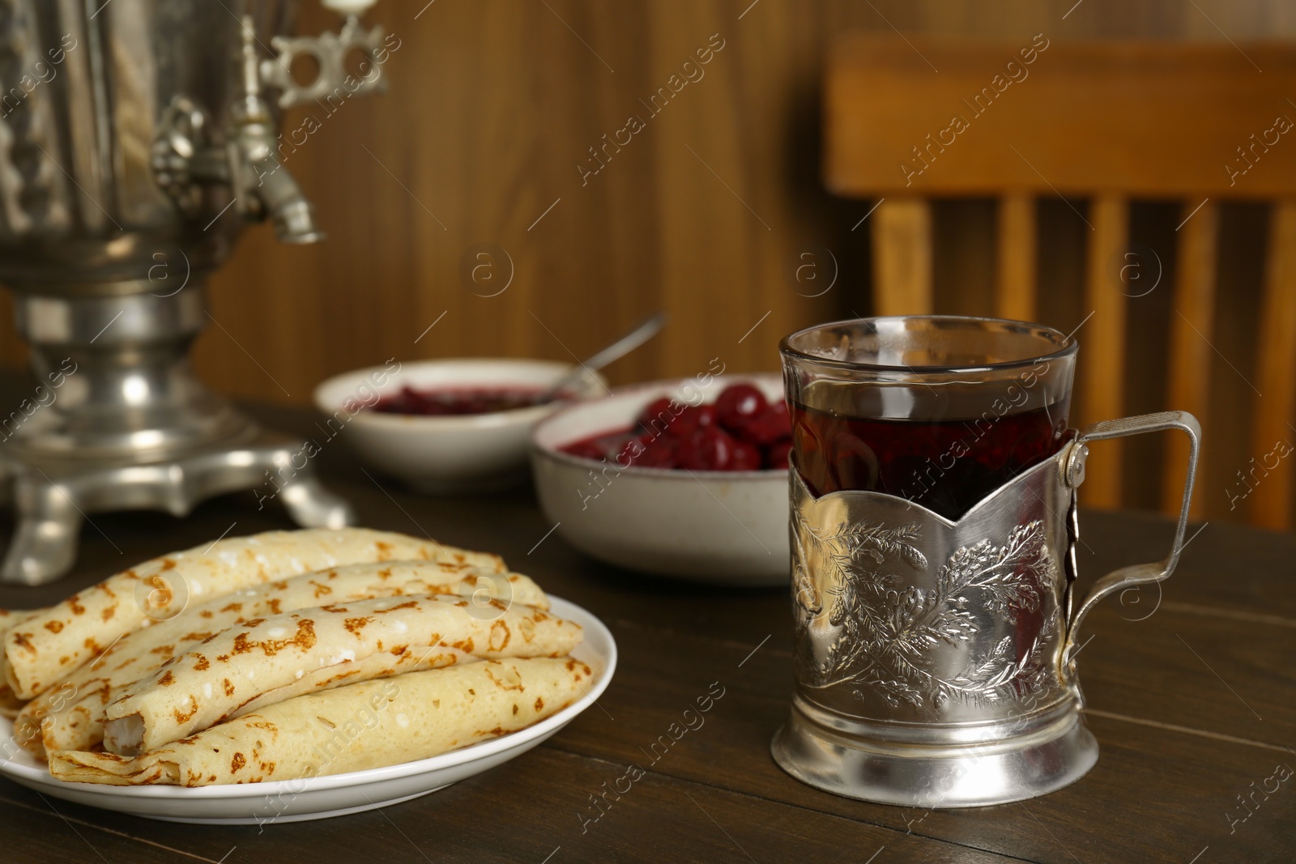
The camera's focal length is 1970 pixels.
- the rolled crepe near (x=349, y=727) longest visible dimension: 13 cm
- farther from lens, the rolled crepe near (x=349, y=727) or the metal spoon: the metal spoon
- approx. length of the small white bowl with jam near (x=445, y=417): 11 cm
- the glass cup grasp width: 12 cm
